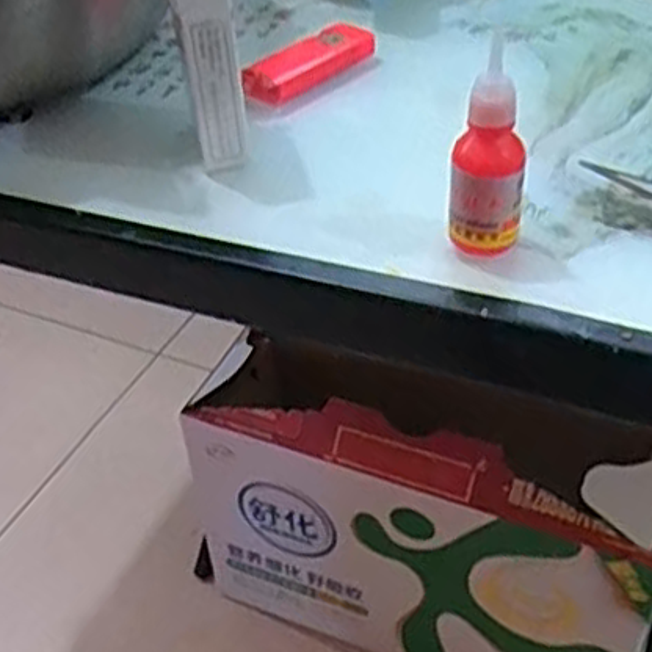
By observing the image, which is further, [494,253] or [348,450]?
[348,450]

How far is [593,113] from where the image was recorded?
1.442 feet

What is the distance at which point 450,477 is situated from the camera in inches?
23.55

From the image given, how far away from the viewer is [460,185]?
34.5 centimetres

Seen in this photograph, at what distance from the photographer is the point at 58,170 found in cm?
43.8

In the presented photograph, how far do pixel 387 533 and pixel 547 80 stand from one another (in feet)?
1.059

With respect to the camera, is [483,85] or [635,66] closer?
[483,85]

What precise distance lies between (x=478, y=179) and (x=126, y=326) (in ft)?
2.567

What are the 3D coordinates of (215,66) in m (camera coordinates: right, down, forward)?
(-0.046, -0.108, 0.388)

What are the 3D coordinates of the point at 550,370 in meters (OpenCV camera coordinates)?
(0.093, 0.018, 0.391)

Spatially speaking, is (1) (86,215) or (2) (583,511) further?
(2) (583,511)

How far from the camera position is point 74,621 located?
2.631 ft

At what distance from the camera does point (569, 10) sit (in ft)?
1.734

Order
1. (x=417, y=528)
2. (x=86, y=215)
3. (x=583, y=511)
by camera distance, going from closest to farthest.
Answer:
(x=86, y=215) → (x=583, y=511) → (x=417, y=528)

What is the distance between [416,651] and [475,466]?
0.201 metres

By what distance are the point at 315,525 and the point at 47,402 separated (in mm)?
438

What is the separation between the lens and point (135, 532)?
870 millimetres

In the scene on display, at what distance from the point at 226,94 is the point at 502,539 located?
1.146 ft

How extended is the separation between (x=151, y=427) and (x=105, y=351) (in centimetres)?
13.8

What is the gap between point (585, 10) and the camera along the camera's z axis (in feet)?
1.734

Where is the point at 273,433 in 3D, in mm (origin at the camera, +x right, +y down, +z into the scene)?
(-36, 73, 638)

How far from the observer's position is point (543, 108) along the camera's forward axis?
0.443m

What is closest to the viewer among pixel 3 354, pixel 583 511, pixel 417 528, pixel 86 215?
pixel 86 215
